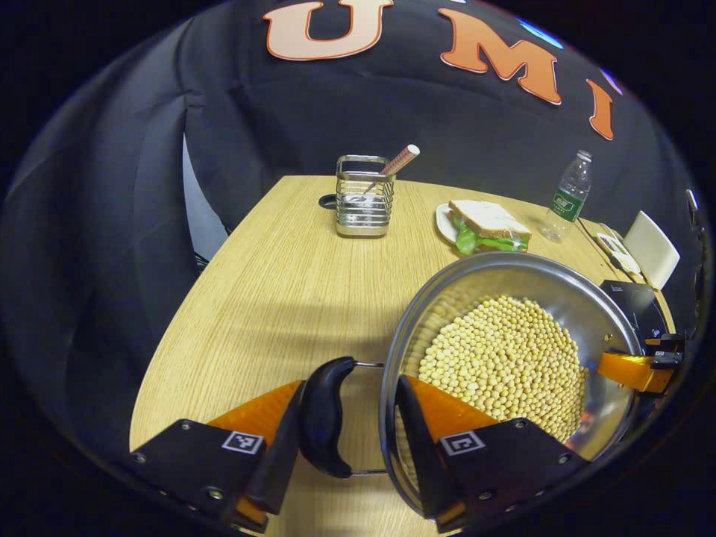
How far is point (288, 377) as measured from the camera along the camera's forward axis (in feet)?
0.504

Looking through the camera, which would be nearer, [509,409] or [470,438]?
[470,438]

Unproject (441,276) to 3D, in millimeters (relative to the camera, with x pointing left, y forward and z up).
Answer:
(-58, 159, -6)

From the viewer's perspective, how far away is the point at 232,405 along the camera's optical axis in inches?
4.99

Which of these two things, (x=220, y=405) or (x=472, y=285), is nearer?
(x=220, y=405)

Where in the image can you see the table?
(274,291)

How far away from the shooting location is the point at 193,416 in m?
0.110

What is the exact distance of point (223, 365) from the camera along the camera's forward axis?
15.0 cm

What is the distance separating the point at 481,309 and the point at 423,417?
5.55 inches

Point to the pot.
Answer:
[505, 358]

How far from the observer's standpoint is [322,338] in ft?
0.597

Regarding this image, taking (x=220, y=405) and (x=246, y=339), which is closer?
(x=220, y=405)

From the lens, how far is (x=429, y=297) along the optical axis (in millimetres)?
151

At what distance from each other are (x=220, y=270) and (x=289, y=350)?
0.134m

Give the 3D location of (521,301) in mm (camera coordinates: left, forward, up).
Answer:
(-167, 200, -37)

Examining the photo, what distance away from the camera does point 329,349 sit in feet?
0.575

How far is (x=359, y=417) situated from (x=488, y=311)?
0.151 metres

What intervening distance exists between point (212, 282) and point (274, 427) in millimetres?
194

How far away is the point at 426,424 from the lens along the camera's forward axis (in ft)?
0.260
